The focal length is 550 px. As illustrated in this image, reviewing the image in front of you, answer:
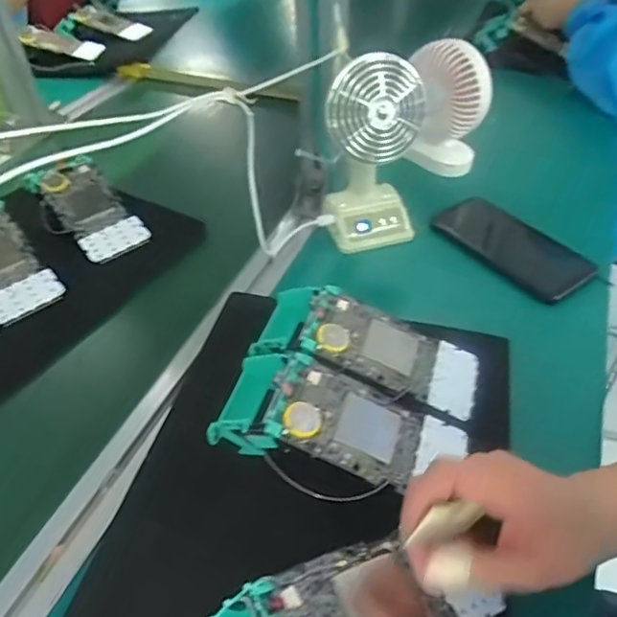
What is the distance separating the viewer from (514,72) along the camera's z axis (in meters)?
0.910

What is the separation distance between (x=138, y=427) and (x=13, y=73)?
579 millimetres

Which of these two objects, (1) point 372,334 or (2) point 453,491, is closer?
(2) point 453,491

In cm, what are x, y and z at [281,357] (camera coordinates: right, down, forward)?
(-2.0, 3.6, 40.0)

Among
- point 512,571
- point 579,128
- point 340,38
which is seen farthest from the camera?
point 579,128

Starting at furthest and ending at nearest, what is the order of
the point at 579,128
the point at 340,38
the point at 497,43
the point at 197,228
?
the point at 497,43
the point at 579,128
the point at 197,228
the point at 340,38

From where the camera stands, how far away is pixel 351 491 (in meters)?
0.360

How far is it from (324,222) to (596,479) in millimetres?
356

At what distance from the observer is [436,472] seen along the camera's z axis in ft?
0.885

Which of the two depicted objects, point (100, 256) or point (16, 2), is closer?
point (100, 256)

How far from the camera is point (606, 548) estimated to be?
287 mm

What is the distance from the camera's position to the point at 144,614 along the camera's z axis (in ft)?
1.179

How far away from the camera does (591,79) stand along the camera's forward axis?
0.854 metres

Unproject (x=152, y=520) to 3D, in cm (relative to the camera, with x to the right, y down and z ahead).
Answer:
(-10.6, 14.5, 37.4)

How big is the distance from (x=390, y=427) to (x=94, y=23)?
40.63 inches

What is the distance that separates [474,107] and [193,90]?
0.519 m

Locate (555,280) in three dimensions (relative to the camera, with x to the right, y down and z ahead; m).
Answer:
(0.398, -0.046, 0.887)

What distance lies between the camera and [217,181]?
986 millimetres

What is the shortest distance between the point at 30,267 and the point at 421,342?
381 mm

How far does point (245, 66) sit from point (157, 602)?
7.121ft

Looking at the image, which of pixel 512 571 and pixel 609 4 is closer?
pixel 512 571

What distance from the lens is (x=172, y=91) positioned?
0.972 metres

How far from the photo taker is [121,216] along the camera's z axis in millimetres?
601
